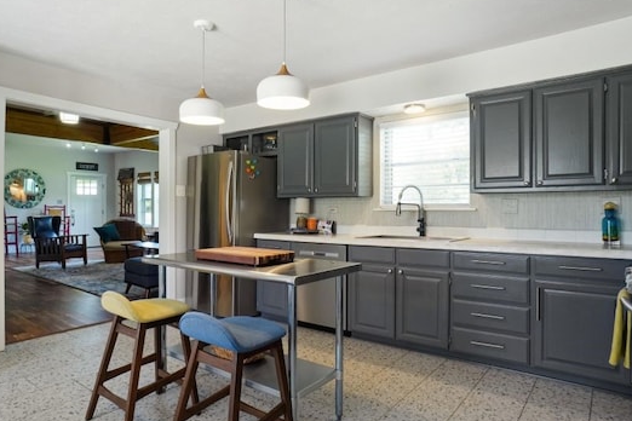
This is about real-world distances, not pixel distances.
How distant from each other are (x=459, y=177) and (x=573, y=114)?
3.37 ft

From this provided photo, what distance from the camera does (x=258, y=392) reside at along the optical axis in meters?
2.58

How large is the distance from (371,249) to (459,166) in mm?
1142

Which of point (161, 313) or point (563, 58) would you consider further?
point (563, 58)

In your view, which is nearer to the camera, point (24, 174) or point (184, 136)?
point (184, 136)

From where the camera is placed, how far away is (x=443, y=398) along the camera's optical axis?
255 centimetres

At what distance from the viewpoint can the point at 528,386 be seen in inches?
108

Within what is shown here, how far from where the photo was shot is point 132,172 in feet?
35.7

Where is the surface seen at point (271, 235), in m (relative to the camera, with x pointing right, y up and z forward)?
(-0.46, -0.26, 4.22)

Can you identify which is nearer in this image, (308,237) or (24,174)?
(308,237)

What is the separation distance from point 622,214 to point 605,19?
4.40 ft

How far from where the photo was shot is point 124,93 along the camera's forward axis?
4092 mm

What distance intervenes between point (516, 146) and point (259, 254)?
221cm

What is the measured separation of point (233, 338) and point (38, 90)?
3.14 metres

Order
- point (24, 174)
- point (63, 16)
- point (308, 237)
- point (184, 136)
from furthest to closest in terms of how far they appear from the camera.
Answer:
1. point (24, 174)
2. point (184, 136)
3. point (308, 237)
4. point (63, 16)

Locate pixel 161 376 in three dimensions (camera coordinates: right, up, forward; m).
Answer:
(-0.90, -0.97, 2.35)

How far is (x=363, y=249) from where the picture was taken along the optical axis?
141 inches

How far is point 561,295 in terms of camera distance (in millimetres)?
2768

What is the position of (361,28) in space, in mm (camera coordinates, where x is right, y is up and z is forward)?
(313, 1276, 2903)

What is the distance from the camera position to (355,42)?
3.15 metres

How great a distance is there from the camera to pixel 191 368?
1797 mm

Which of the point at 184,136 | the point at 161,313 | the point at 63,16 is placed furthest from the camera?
the point at 184,136

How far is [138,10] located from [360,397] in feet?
9.25
